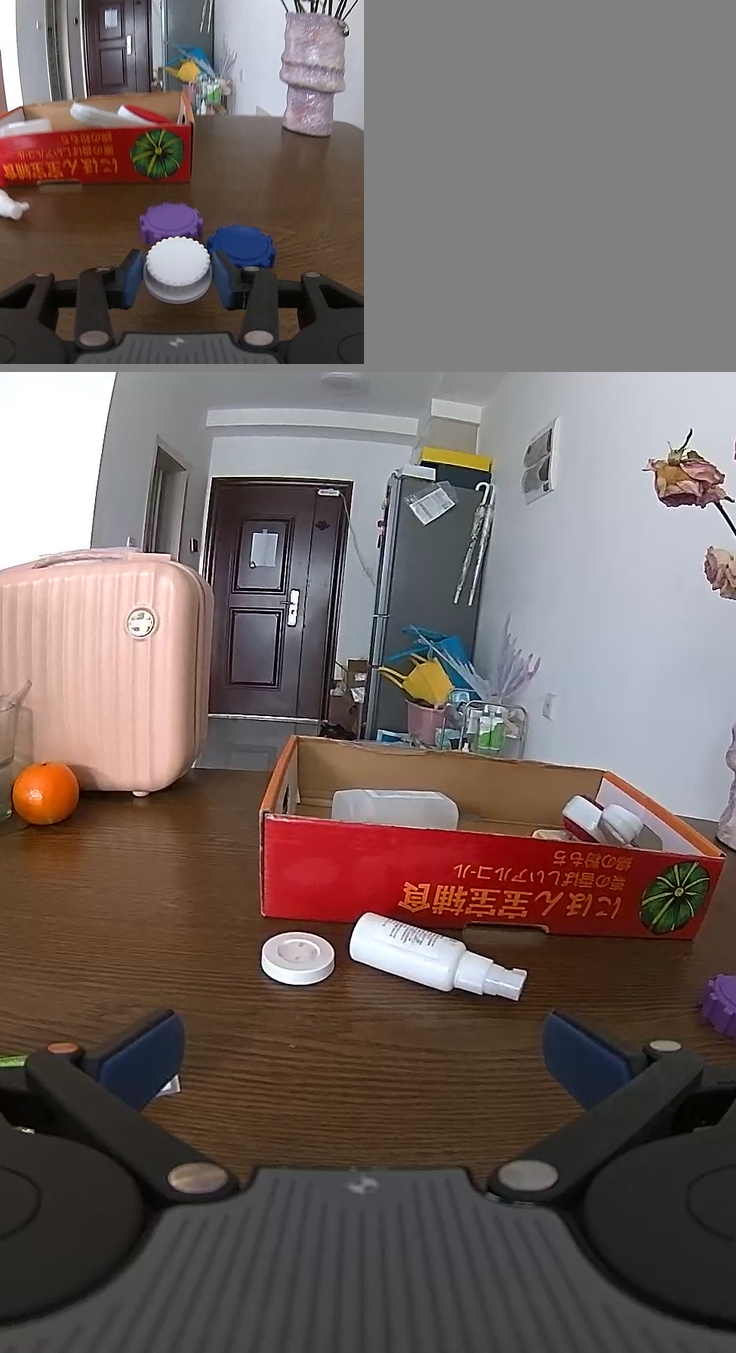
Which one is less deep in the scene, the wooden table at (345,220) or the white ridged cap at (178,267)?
The white ridged cap, it seems.
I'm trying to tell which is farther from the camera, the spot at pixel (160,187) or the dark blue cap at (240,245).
The spot at pixel (160,187) sits farther back.
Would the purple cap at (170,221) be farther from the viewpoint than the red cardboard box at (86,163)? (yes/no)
No.
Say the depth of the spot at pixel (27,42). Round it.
The camera is 239 cm from the spot at pixel (27,42).
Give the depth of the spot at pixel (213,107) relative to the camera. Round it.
Its depth is about 203 cm.
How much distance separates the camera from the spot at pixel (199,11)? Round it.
258 cm, roughly.
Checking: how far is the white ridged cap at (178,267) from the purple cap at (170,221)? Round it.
Roughly 10 cm.
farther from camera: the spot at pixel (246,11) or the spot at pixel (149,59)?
It's the spot at pixel (149,59).
